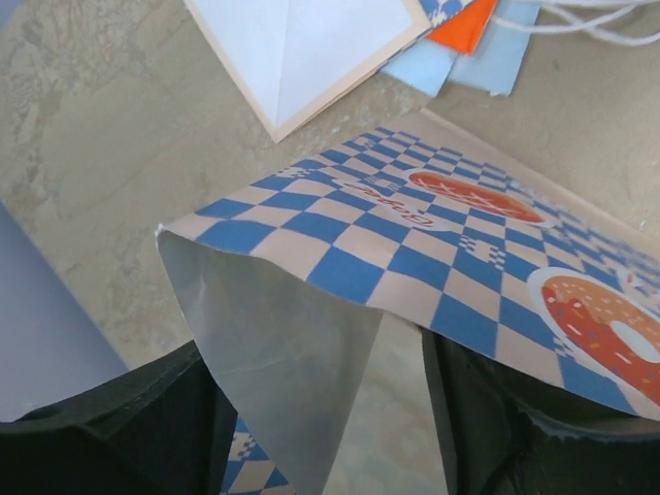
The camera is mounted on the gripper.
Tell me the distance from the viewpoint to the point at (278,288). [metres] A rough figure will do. 0.11
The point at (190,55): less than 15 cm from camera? no
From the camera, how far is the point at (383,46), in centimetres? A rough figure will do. 31
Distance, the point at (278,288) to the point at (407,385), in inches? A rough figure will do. 11
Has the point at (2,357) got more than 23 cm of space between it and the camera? yes
